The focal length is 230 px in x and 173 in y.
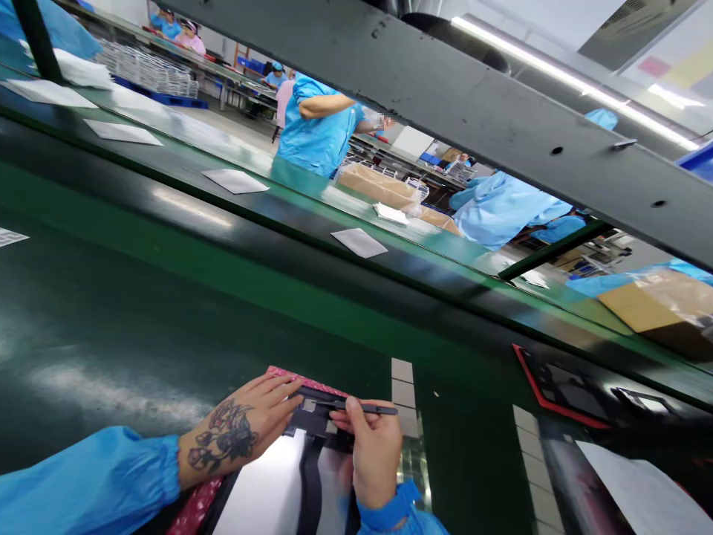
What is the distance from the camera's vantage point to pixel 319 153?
1227 mm

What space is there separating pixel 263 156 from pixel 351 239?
114.6 centimetres

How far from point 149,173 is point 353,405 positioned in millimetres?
874

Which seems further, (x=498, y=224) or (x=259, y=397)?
(x=498, y=224)

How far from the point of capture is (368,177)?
1.589 m

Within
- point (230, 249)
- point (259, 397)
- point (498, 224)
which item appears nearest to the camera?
point (259, 397)

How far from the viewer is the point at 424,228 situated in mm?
1253

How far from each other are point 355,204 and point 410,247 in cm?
41.0

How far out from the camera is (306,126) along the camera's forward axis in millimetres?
1125

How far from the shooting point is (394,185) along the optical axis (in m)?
1.600

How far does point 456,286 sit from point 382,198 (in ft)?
2.399

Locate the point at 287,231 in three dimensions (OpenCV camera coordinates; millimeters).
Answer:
(-216, -148, 696)

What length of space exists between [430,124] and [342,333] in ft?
1.406

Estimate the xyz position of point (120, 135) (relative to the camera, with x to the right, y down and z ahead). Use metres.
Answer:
(-0.781, -0.581, 0.687)

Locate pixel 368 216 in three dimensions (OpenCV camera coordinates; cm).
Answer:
(5.2, -31.1, 106.8)

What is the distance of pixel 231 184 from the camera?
75.9 centimetres

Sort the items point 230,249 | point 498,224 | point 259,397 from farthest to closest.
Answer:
point 498,224 > point 230,249 > point 259,397

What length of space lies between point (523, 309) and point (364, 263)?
0.983m

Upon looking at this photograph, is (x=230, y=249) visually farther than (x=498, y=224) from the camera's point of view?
No

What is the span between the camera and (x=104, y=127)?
0.676m

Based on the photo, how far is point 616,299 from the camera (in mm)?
1834

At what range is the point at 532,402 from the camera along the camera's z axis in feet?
1.886
